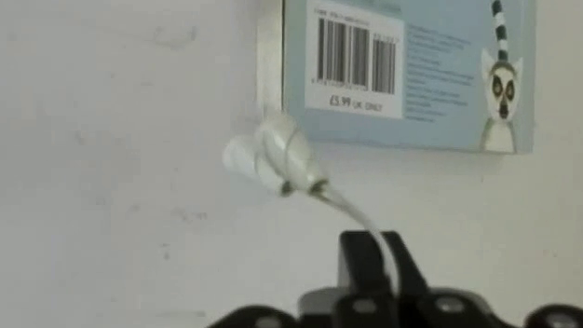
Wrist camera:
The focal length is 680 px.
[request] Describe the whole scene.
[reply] A pale, slightly marked surface has a light blue book at the top, its back cover showing a barcode and a lemur picture. A white item with a thin pale cable is in the middle, looking blurred. Dark parts of the gripper show along the bottom edge.
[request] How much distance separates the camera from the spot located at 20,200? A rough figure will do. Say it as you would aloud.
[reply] one hundred seventy-one millimetres
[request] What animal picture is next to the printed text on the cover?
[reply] A lemur
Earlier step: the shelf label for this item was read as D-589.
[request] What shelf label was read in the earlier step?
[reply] D-589
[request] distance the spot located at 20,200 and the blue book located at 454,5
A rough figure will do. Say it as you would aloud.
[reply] one hundred eighty-six millimetres
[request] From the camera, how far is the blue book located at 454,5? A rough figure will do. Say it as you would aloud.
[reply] two hundred seventy-eight millimetres
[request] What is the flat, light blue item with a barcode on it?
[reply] A book
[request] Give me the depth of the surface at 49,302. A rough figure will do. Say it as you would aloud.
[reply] one hundred seventy-six millimetres
